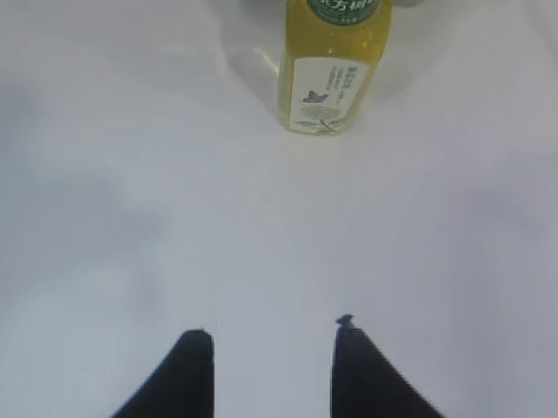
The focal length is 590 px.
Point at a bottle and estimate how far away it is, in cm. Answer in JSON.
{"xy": [339, 6], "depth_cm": 30.8}
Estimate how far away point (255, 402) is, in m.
0.419
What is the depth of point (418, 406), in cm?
8.9
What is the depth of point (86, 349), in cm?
42.5
